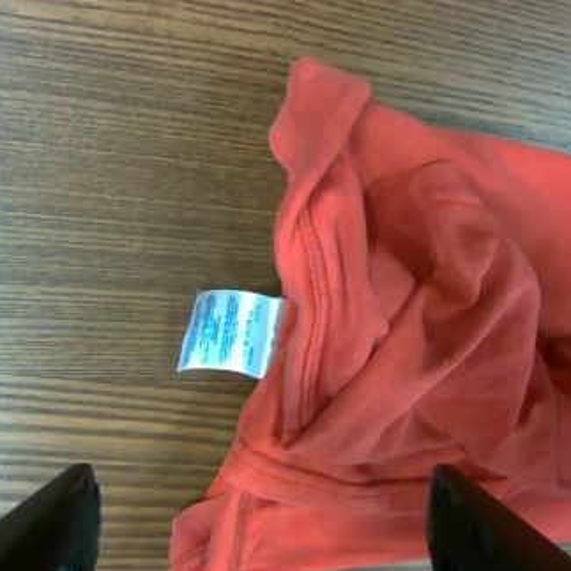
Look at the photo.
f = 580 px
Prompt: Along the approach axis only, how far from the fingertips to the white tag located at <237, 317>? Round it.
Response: 5 inches

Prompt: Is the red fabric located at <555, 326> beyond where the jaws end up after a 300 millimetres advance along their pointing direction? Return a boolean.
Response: False

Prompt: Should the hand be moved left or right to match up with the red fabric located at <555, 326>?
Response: Right

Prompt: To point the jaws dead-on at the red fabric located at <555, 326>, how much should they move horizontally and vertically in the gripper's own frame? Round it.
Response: 5 inches right; 2 inches down

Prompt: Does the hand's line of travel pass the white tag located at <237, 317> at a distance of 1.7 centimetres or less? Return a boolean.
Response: False

